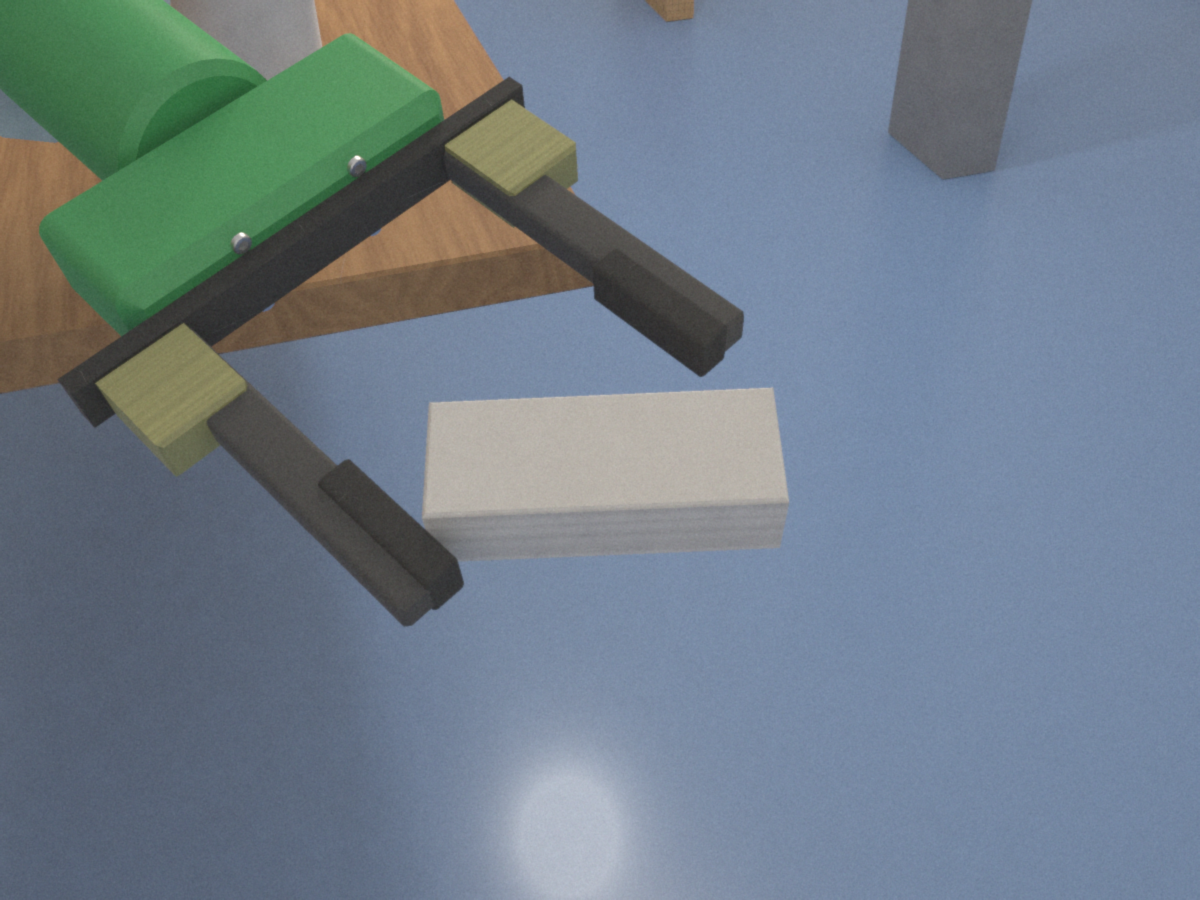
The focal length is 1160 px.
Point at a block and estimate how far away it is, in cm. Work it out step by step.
Position in the image: (605, 475)
Endpoints: (424, 482), (783, 467)
Size in pixels = sqrt((783 - 424)^2 + (482 - 467)^2) = 359 px
Actual size: about 7.1 cm
Distance = focal length * actual size / size in pixels = 1160 * 7.1 / 359 = 22.9 cm
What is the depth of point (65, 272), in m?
0.28
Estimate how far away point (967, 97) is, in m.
2.07
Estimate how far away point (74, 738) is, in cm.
123.7
